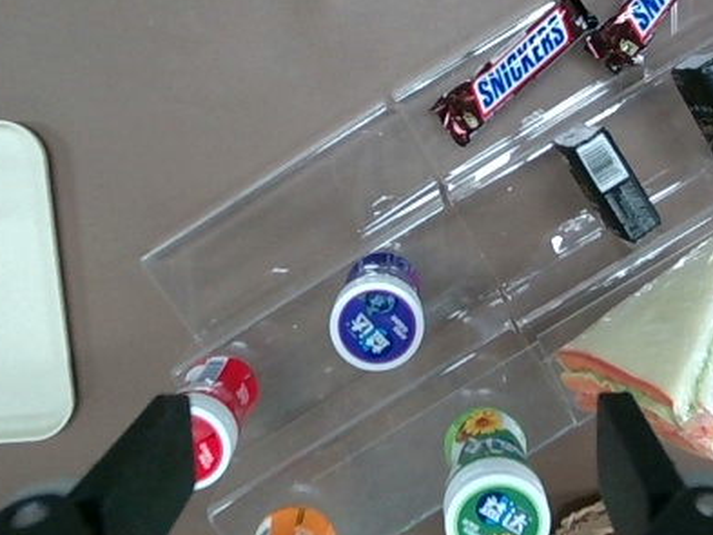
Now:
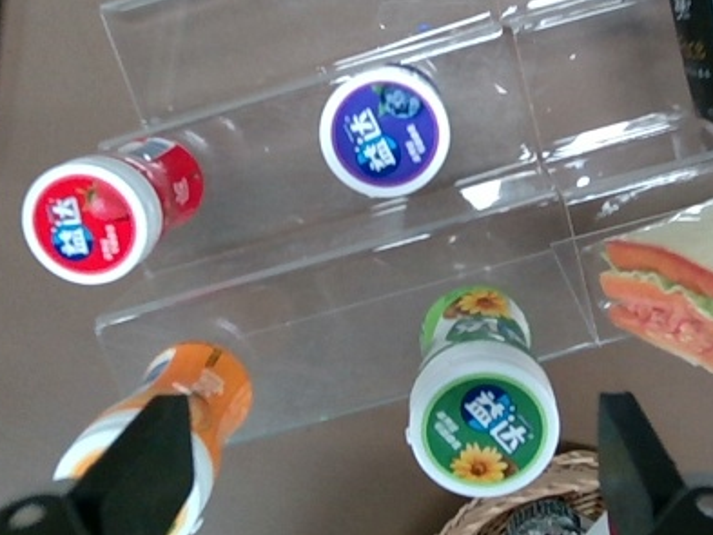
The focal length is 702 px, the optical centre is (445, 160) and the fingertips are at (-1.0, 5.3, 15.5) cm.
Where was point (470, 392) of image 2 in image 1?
[479, 500]
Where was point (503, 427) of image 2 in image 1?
[509, 518]
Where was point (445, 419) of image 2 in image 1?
[469, 524]
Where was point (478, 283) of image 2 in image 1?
[475, 406]
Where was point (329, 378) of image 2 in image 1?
[388, 504]
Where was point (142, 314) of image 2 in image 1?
[238, 498]
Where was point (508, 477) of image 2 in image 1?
out of view
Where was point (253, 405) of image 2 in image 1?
out of view
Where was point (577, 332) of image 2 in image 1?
[561, 418]
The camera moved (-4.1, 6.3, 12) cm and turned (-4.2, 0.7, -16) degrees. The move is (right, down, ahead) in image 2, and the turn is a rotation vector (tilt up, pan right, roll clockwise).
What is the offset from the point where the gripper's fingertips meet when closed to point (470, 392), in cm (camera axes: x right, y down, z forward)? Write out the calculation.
Match in image 1: (479, 500)
Lens distortion: small
Corrected for the turn = (479, 500) rotated by (4.2, -0.7, 16) degrees = (385, 434)
Shift in x = 385 − 470 = -85 px
Pixels from centre = 385 − 445 = -60 px
Depth = (focal length × move right − pixels from centre × move ahead) ÷ shift = (702 × (-4.1) − (-60) × 12) ÷ (-85) = (-2878.2 − (-720)) ÷ (-85) = -2158.2 ÷ (-85) = 25.4 cm
Right of the camera = (x − centre x) × depth ÷ focal length = (470 − 445) × 25.4 ÷ 702 = 0.9 cm
Down from the camera = (y − centre y) × depth ÷ focal length = (392 − 160) × 25.4 ÷ 702 = 8.4 cm
From the fingertips = (right, down, depth) − fingertips = (0.9, 8.4, 25.4) − (-1.0, 5.3, 15.5) = (1.9, 3.1, 9.9) cm
Between the fingers? no
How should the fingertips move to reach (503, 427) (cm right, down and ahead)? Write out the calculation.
Match in image 1: (509, 518)
Lens distortion: small
Corrected for the turn = (509, 518) rotated by (4.2, -0.7, 16) degrees = (408, 458)
Shift in x = 408 − 503 = -95 px
Pixels from centre = 408 − 445 = -37 px
Depth = (focal length × move right − pixels from centre × move ahead) ÷ shift = (702 × (-4.1) − (-37) × 12) ÷ (-95) = (-2878.2 − (-444)) ÷ (-95) = -2434.2 ÷ (-95) = 25.6 cm
Right of the camera = (x − centre x) × depth ÷ focal length = (503 − 445) × 25.6 ÷ 702 = 2.1 cm
Down from the camera = (y − centre y) × depth ÷ focal length = (427 − 160) × 25.6 ÷ 702 = 9.7 cm
From the fingertips = (right, down, depth) − fingertips = (2.1, 9.7, 25.6) − (-1.0, 5.3, 15.5) = (3.1, 4.4, 10.1) cm
Between the fingers? no
